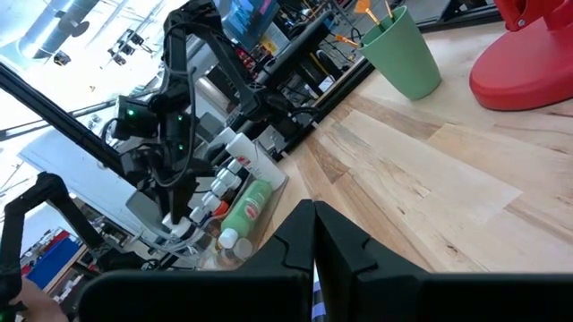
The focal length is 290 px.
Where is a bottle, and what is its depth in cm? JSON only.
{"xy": [237, 224], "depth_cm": 52.2}
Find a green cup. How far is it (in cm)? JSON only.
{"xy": [395, 49], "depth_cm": 40.7}
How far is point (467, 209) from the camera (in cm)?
26.4
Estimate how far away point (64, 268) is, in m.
2.71
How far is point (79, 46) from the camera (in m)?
4.08
